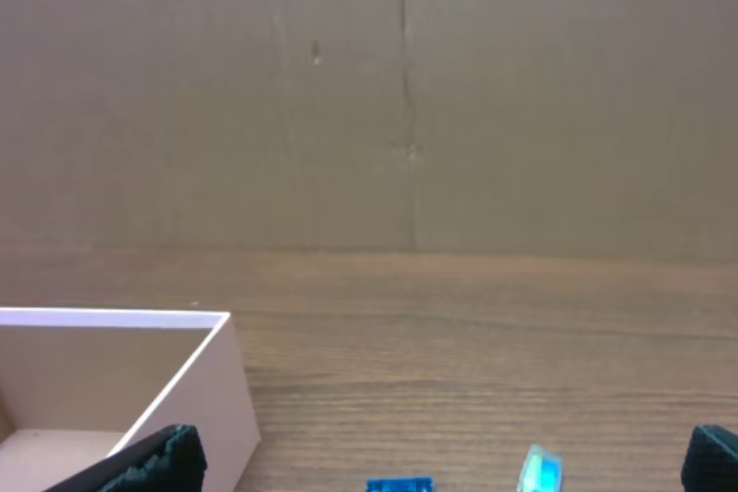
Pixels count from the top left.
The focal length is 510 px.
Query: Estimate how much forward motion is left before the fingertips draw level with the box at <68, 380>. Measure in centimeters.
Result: 21
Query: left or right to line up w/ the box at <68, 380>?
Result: left
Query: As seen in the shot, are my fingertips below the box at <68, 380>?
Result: yes
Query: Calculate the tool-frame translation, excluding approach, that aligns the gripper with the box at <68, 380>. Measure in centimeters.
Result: 25 to the left; 14 down
